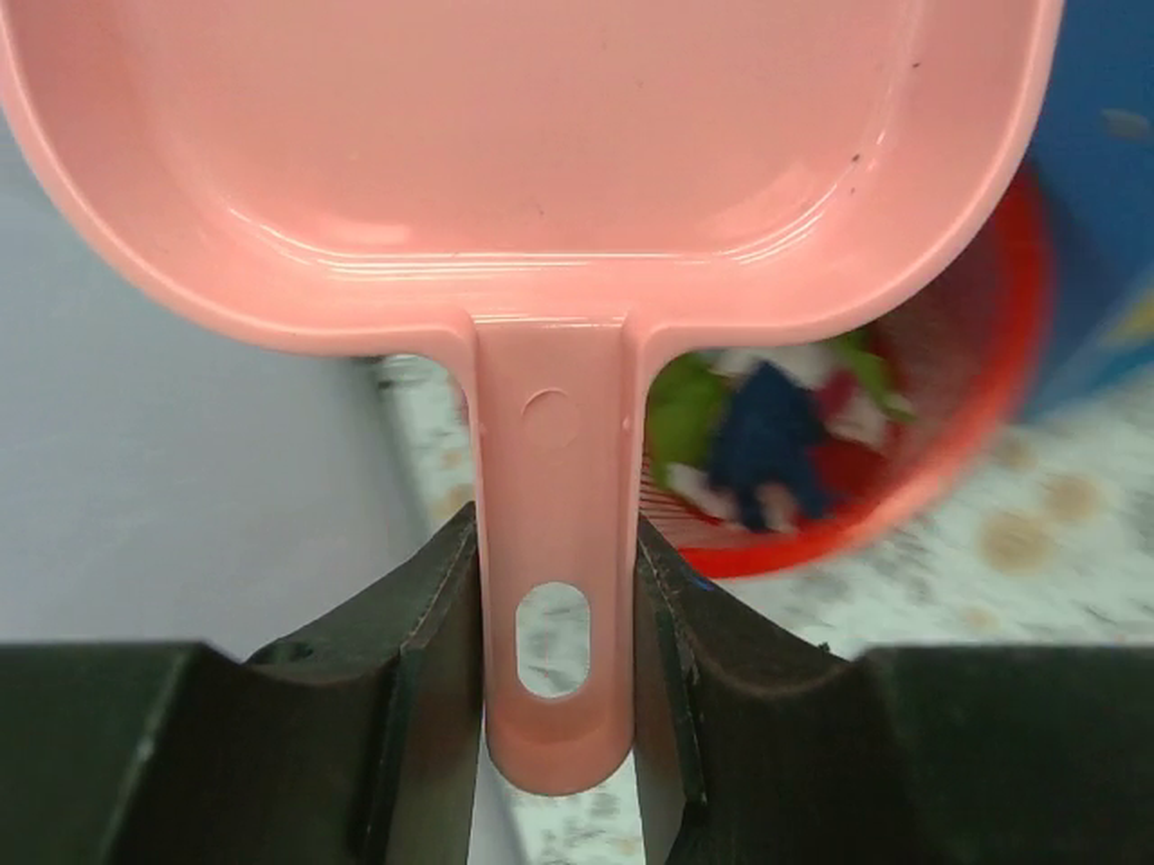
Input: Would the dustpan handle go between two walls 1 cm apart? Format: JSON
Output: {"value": false}
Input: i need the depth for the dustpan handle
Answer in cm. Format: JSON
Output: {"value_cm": 10.8}
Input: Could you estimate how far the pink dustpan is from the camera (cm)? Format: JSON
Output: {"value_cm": 11.9}
